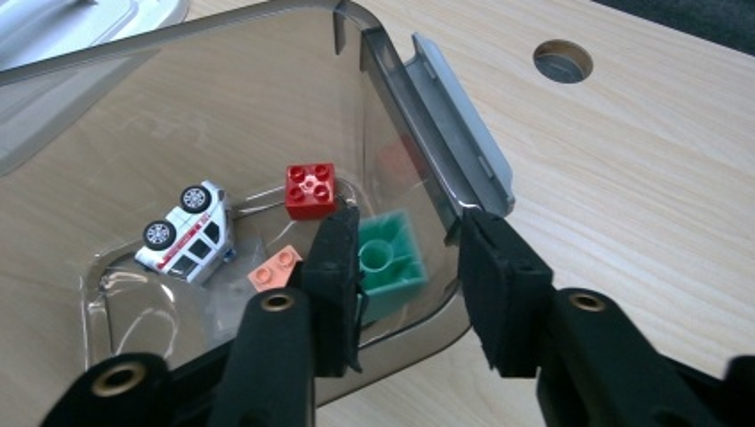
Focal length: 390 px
Q: With respect to the toy car, is the red brick at pixel (310, 189) on the right or the left as seen in the photo?
A: right
Q: With the gripper camera view in mind, would the red brick at pixel (310, 189) be wider than 4.7 cm? Reply YES or NO.
A: NO
